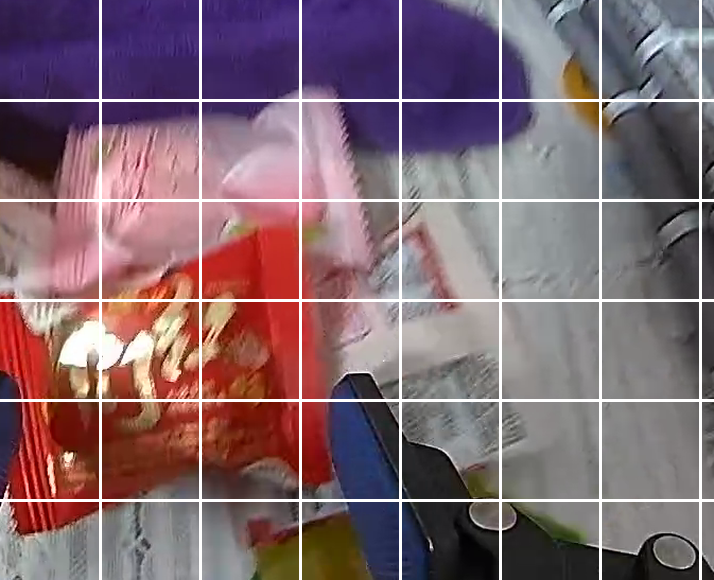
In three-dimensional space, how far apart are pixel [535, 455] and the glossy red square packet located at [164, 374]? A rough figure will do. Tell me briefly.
About 9 cm, straight-line.
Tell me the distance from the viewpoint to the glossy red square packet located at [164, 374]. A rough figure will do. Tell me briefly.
About 12 cm.
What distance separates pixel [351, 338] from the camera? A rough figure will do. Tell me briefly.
Approximately 15 cm.
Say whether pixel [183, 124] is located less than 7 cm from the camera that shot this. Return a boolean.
false
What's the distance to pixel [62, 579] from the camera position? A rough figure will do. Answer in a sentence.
Pixel [62, 579] sits about 13 cm away.
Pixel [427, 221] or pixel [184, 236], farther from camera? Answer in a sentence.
Pixel [427, 221] lies farther out.
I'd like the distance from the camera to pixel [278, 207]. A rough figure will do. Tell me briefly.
Roughly 15 cm.
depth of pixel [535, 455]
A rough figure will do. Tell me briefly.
Maybe 15 cm.
